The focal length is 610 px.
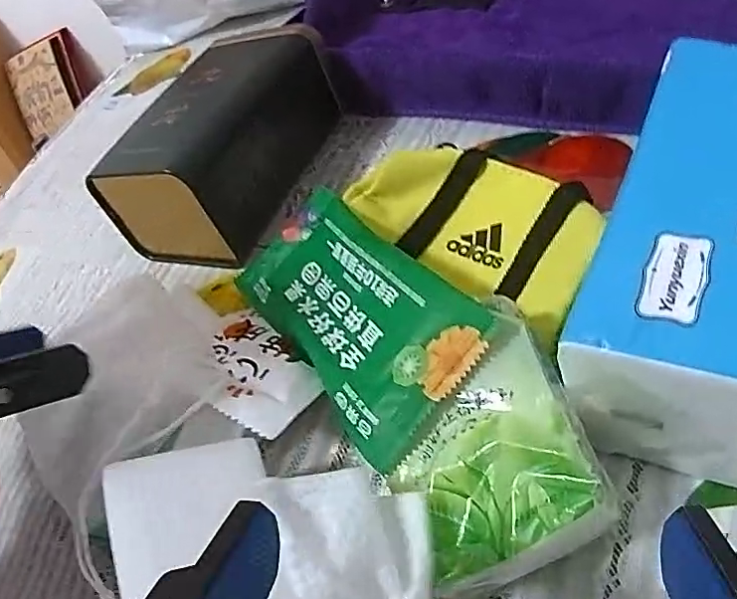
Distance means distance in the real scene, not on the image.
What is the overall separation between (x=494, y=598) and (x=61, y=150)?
508mm

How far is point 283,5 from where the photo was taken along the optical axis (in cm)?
49.9

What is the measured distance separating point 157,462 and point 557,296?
5.41 inches

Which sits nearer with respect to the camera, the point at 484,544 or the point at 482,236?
the point at 484,544

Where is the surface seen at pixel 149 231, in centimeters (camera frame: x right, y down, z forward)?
(-11.2, -3.6, 29.8)

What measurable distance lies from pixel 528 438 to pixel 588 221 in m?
0.086

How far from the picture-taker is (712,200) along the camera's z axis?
14.5 cm

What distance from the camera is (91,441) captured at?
0.696 feet

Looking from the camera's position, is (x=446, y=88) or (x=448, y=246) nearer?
(x=448, y=246)

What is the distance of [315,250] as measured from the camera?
0.229 meters

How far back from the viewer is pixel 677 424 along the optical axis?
13.9cm

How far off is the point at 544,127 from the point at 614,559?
20.4cm

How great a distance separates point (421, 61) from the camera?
28.9cm

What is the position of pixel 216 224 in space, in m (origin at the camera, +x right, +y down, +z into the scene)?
(-0.068, -0.034, 0.267)

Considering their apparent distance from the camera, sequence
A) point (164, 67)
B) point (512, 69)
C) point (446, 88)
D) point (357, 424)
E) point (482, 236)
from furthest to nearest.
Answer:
point (164, 67)
point (446, 88)
point (512, 69)
point (482, 236)
point (357, 424)

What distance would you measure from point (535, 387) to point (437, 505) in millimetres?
40

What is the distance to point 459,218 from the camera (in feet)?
0.766

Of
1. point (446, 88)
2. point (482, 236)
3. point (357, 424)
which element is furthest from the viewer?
point (446, 88)

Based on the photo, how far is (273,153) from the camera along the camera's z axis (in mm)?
291

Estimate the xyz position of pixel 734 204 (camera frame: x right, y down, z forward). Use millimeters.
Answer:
(96, -27, 141)

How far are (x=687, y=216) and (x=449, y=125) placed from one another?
17.8cm

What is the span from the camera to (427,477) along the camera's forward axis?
158mm

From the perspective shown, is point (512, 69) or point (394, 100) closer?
point (512, 69)
